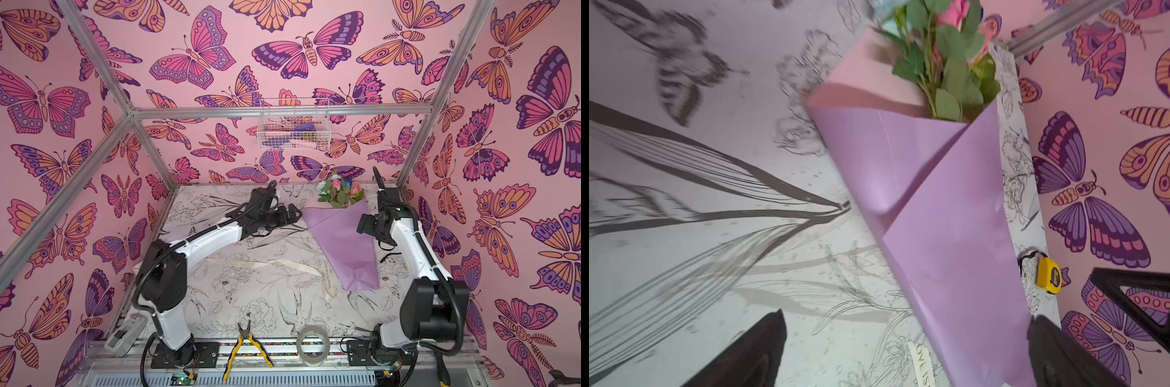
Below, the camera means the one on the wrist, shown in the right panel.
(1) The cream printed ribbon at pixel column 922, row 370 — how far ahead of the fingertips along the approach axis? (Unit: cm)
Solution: Approx. 10.8 centimetres
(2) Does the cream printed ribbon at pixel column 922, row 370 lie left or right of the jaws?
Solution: Right
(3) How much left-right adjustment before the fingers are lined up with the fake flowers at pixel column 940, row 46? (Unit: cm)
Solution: 4.9 centimetres right
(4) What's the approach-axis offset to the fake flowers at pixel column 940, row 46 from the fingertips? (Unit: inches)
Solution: Approx. 11.5 inches
